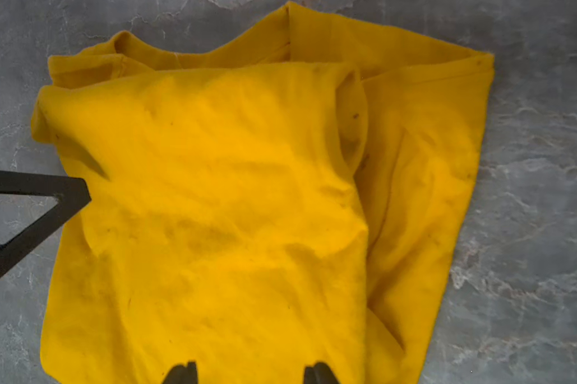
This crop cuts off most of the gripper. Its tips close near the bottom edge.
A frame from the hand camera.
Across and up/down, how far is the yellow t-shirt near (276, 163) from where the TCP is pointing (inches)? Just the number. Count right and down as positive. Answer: 0.4, -0.7
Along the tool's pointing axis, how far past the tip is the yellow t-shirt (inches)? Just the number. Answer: 3.3
